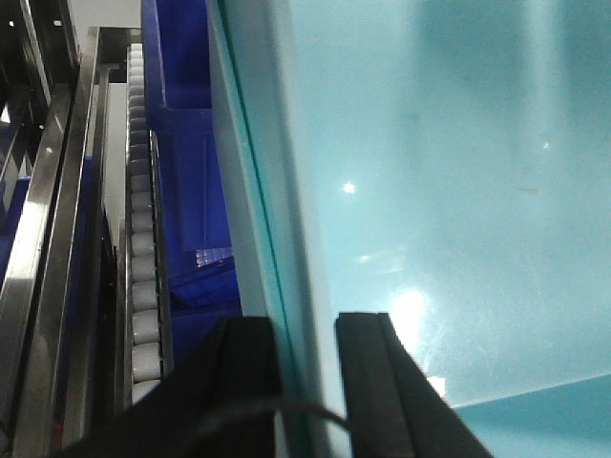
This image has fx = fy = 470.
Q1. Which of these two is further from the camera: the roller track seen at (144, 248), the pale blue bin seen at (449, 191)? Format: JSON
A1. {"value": "roller track"}

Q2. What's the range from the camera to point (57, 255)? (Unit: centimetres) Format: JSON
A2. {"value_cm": 44.7}

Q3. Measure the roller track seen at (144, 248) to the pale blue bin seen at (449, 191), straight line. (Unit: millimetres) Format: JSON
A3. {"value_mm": 370}

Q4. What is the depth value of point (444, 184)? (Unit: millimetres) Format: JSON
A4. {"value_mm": 222}

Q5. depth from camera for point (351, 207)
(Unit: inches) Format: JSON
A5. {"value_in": 8.7}

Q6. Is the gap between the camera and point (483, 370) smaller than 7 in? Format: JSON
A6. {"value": false}

